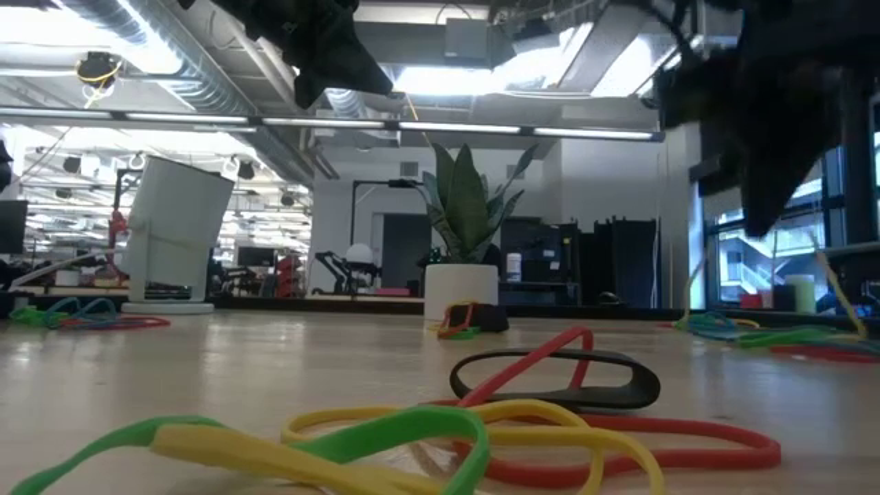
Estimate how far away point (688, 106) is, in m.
0.340
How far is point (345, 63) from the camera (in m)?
0.420
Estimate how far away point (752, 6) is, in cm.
33.0
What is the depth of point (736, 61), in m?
0.309
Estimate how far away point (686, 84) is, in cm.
32.3
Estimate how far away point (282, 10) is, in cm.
40.5
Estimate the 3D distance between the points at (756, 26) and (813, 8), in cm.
3.1
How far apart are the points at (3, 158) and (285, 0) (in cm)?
29.3
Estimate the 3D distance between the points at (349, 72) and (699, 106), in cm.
29.9
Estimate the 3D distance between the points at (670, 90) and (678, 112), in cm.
2.6
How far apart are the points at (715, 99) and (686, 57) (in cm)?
4.7
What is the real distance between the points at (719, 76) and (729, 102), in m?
0.043
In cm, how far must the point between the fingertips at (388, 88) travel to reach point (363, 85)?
2.4
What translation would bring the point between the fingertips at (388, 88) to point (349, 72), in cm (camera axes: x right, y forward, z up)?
-3.4, -2.4, 0.7
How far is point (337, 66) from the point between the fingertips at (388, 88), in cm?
5.3
